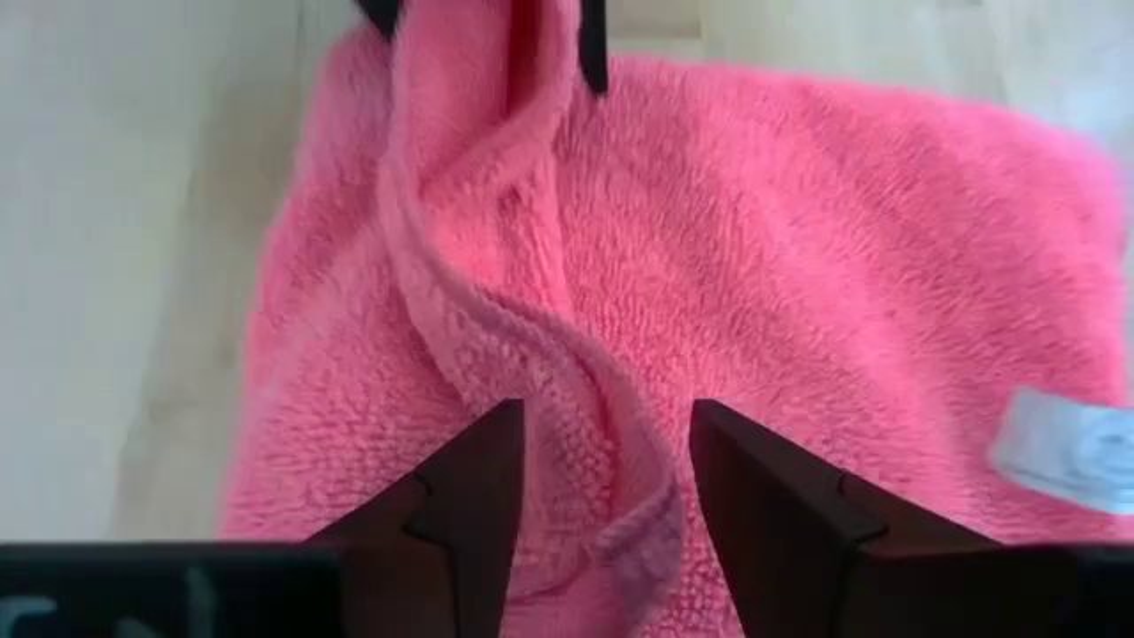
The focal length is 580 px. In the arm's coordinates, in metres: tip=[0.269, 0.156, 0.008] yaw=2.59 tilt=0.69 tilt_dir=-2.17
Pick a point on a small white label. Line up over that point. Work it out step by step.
Small white label: at (1060, 451)
Where the gripper would land: (612, 423)
Gap right in the image ≈ 0.099 m
Gap up in the image ≈ -0.004 m
Image right, in the arm's axes = (cos(yaw), sin(yaw)) = (cos(2.59), sin(2.59)) = (-0.852, 0.524)
Image up, in the arm's axes = (-sin(yaw), cos(yaw)) = (-0.524, -0.852)
Move = gap right × image right + gap up × image up = 0.099 × (-0.852, 0.524) + (-0.004) × (-0.524, -0.852) = (-0.082, 0.055) m
Goal = tip + move = (0.269, 0.156) + (-0.082, 0.055) = (0.187, 0.211) m
Length of the move = √((-0.082)² + 0.055²) = 0.099 m
Lined up already (within 0.02 m)? 0.099 ≥ 0.02, so no
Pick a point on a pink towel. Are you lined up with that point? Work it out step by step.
Pink towel: at (817, 250)
Where the gripper would land: (612, 423)
Gap right in the image ≈ 0.054 m
Gap up in the image ≈ 0.045 m
Image right, in the arm's axes = (cos(yaw), sin(yaw)) = (cos(2.59), sin(2.59)) = (-0.852, 0.524)
Image up, in the arm's axes = (-sin(yaw), cos(yaw)) = (-0.524, -0.852)
Move = gap right × image right + gap up × image up = 0.054 × (-0.852, 0.524) + 0.045 × (-0.524, -0.852) = (-0.070, -0.010) m
Goal = tip + move = (0.269, 0.156) + (-0.070, -0.010) = (0.199, 0.146) m
Length of the move = √((-0.070)² + (-0.010)²) = 0.071 m
Lined up (within 0.02 m)? 0.071 ≥ 0.02, so no
